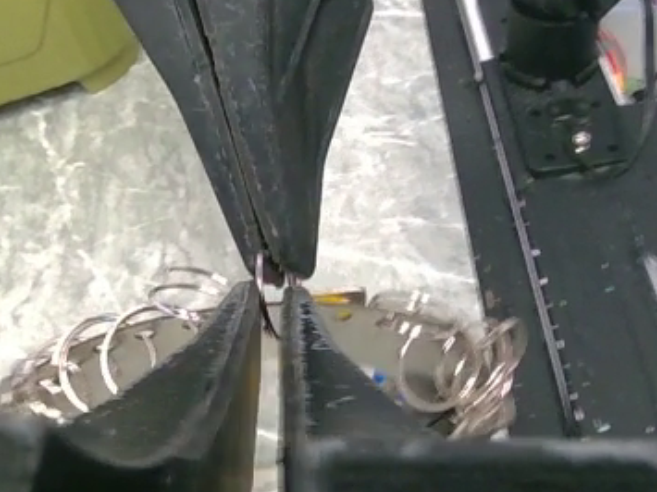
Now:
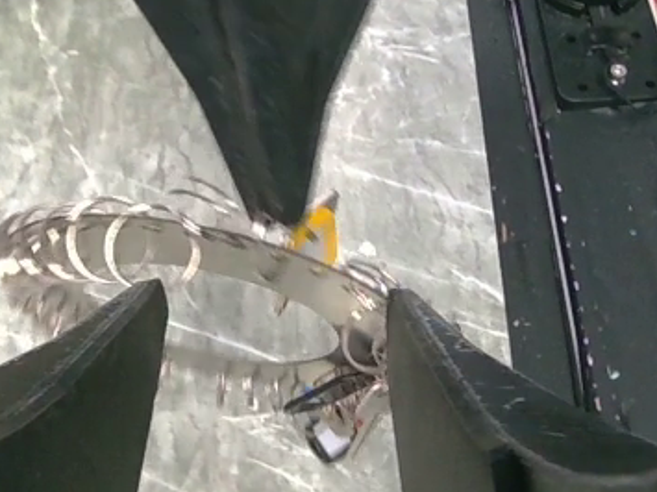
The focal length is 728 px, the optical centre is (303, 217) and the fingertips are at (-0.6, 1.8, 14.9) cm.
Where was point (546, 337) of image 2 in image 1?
[538, 396]
